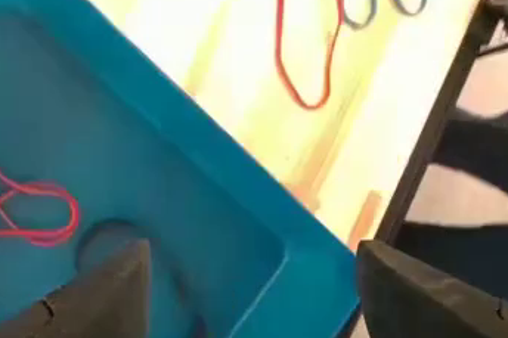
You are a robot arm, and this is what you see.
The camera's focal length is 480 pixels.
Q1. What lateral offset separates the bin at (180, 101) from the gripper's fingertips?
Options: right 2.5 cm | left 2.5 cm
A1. left 2.5 cm

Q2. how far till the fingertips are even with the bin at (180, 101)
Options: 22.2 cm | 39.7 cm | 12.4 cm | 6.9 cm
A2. 12.4 cm

